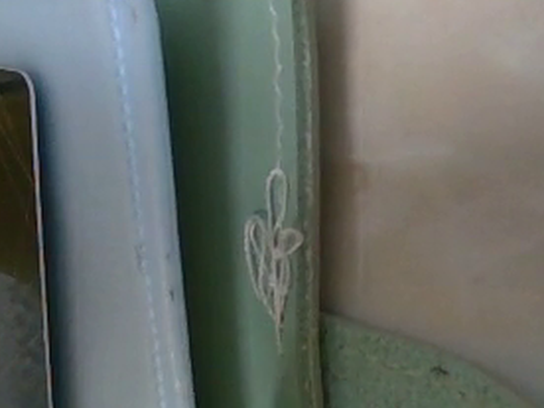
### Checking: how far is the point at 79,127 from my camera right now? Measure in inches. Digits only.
3.8

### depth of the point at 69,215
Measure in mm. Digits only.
103

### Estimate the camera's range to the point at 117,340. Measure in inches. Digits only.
4.0

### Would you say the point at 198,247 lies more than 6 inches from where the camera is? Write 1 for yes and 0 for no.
0

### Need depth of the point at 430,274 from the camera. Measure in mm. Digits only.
81

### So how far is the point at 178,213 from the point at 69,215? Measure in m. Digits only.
0.015

